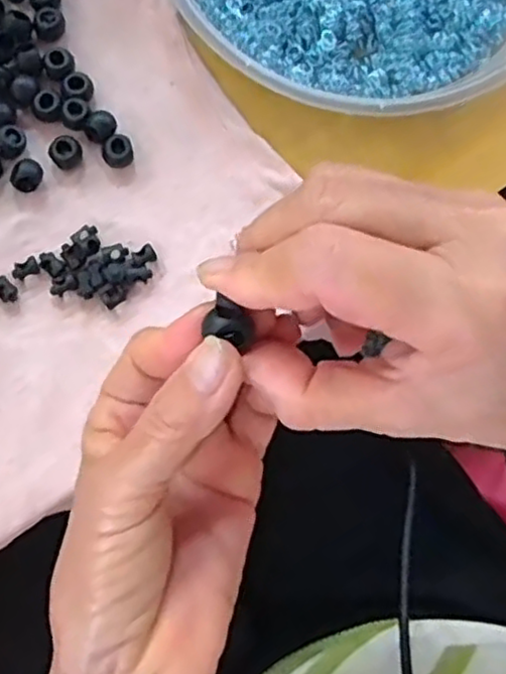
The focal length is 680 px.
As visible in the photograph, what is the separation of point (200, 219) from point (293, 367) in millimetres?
131

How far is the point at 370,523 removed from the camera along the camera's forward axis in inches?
16.98

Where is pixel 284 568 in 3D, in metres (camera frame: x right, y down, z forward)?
(0.017, 0.137, 0.442)

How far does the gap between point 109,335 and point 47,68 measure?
133 mm

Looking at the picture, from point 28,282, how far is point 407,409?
0.183 m

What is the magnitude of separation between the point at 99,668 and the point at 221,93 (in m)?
0.246

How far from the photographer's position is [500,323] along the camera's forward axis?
0.176m

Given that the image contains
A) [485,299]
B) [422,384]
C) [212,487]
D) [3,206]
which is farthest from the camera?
[3,206]

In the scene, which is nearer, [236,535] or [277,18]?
[236,535]

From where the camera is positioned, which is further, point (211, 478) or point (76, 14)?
point (76, 14)

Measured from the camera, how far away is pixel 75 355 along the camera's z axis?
305 millimetres

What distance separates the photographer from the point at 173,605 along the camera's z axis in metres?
0.226

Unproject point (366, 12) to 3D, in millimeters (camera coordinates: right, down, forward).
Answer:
(57, -161, 327)

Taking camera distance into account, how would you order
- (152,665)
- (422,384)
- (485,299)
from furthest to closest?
(152,665), (422,384), (485,299)

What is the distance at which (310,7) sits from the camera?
0.318 metres

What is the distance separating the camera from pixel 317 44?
1.056 ft

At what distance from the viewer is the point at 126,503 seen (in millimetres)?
213

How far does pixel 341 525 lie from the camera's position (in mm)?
437

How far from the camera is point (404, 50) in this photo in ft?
1.077

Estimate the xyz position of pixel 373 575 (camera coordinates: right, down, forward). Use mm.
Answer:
(67, 135, 428)

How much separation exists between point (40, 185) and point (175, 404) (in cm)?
15.7

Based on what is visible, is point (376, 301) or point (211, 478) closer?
point (376, 301)

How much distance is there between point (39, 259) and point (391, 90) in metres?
0.185
